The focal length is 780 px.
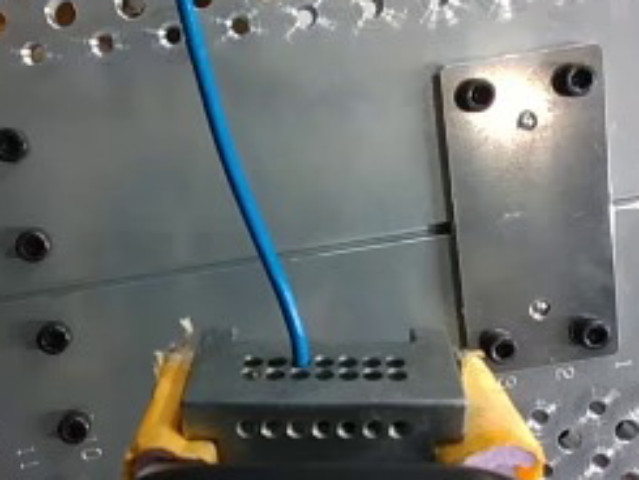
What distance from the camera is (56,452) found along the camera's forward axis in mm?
254

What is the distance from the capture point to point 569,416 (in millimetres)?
268

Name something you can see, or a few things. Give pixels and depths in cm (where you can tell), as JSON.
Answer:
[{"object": "bolted plate", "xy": [530, 202], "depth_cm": 24.9}, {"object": "table", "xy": [16, 95], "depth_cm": 23.3}, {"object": "connector", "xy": [327, 382]}, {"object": "cable", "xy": [233, 163]}]

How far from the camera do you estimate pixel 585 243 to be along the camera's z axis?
0.832 ft

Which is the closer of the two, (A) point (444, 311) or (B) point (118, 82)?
(B) point (118, 82)

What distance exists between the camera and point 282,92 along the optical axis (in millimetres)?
240

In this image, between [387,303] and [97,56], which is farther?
[387,303]

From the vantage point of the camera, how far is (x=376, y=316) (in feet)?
0.839

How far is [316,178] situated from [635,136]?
10.2cm

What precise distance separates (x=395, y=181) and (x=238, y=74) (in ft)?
0.191

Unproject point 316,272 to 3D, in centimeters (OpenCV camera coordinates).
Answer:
(-0.1, 1.0, 25.1)

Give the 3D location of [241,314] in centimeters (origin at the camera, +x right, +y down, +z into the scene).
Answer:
(-2.5, 2.4, 25.1)

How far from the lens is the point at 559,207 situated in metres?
0.250

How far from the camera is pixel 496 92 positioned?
238 millimetres

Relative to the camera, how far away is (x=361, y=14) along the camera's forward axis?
23.8 cm

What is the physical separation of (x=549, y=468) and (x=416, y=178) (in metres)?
0.114

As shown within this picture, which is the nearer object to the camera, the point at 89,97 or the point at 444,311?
the point at 89,97

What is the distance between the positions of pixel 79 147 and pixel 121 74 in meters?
0.025
